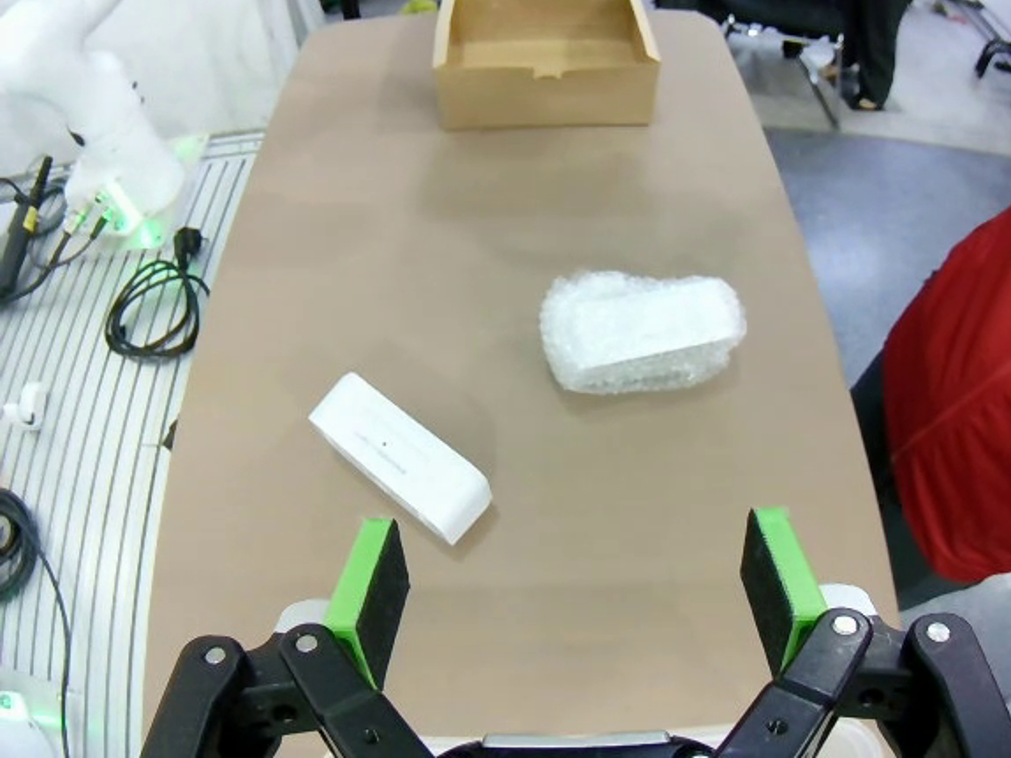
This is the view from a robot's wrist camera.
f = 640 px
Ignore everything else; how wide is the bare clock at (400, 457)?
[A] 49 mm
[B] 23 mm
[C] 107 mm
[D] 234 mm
A
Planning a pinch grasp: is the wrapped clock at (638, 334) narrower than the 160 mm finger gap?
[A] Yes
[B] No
A
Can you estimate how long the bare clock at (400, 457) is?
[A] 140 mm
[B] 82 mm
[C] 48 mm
A
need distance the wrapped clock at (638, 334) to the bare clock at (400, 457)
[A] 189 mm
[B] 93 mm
A
